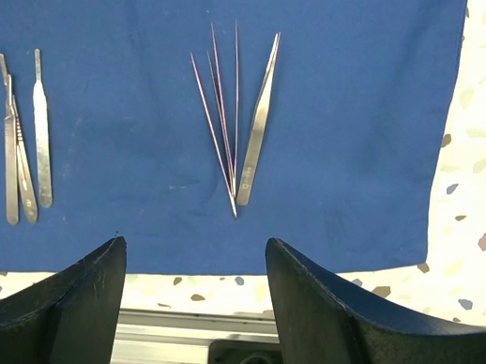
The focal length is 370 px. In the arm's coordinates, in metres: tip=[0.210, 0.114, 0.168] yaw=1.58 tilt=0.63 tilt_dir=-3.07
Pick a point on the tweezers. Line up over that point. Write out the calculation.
Tweezers: at (259, 122)
Spot straight below the gripper: (206, 177)
Offset right in the image ~ 0.040 m
Offset up in the image ~ 0.045 m
Image right, in the arm's axes = (cos(yaw), sin(yaw)) = (cos(1.58), sin(1.58)) = (-0.009, 1.000)
Image up, in the arm's axes = (-sin(yaw), cos(yaw)) = (-1.000, -0.009)
Move = offset right * image right + offset up * image up = 0.040 * (-0.009, 1.000) + 0.045 * (-1.000, -0.009) = (-0.045, 0.040) m
Target = tip + move = (0.210, 0.114) + (-0.045, 0.040) = (0.165, 0.154) m
Distance to move = sqrt((-0.045)**2 + 0.040**2) = 0.060 m
Already lined up (within 0.02 m)? 0.060 >= 0.02, so no
